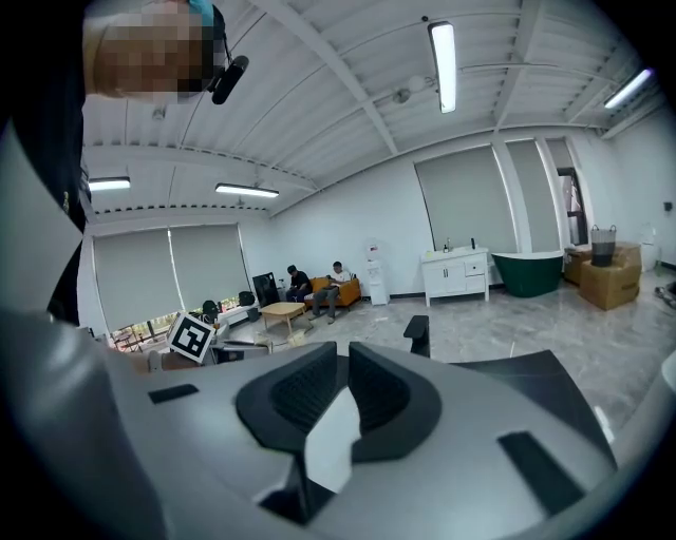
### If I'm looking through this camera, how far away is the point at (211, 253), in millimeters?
It's roughly 3210 millimeters from the lens.

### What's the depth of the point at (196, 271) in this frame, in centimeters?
Roughly 289.4 centimeters.

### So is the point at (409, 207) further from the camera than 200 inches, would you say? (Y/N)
N

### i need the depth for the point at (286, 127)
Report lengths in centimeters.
160.2 centimeters from the camera.

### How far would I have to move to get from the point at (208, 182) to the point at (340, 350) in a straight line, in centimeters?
Best guess: 346.8 centimeters.

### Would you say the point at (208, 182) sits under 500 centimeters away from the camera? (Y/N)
Y

